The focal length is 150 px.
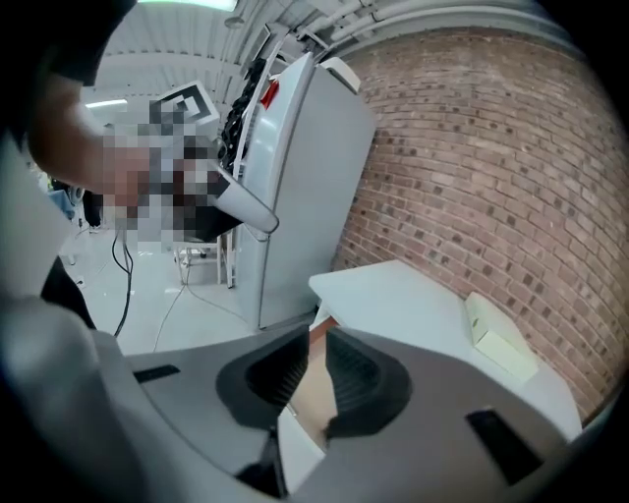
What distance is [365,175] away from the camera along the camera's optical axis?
0.87m

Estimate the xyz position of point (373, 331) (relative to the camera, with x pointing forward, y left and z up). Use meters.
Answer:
(0.255, -0.110, -0.154)

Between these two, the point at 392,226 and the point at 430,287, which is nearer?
the point at 430,287

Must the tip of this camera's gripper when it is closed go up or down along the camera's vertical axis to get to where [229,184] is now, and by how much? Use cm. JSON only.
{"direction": "up", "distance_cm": 11.5}

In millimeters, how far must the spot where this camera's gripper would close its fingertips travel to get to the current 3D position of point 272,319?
998

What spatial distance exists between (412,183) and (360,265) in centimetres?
57.6

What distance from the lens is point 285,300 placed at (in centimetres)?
94.2

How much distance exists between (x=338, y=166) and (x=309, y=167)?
0.18m

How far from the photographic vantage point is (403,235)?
0.72 metres

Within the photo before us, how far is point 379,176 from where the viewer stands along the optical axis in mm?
793

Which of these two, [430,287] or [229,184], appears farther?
[430,287]

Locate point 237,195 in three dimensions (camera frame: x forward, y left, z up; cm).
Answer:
(12.2, 7.3, 5.2)

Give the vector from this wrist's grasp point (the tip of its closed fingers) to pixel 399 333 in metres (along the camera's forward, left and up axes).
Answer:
(0.154, -0.178, -0.116)

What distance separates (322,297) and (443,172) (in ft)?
2.59

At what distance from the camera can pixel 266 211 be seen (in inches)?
5.54

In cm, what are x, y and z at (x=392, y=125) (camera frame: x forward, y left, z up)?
(67.5, -45.9, 76.9)

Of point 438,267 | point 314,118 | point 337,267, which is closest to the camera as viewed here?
point 314,118

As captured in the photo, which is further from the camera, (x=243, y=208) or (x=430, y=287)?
(x=430, y=287)

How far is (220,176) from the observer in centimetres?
11.2

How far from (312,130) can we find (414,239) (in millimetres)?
702

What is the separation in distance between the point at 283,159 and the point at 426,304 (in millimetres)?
721

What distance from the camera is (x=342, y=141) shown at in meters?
0.63

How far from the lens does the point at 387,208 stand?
77.7 cm

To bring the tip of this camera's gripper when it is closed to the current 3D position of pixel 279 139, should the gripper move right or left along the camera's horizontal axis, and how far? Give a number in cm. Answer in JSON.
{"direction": "left", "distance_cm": 13.3}

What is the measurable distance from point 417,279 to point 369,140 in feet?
2.63

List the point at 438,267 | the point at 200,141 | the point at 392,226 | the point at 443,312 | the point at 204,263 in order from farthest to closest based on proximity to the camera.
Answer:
the point at 204,263 → the point at 392,226 → the point at 438,267 → the point at 443,312 → the point at 200,141

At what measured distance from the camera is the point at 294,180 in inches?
23.51
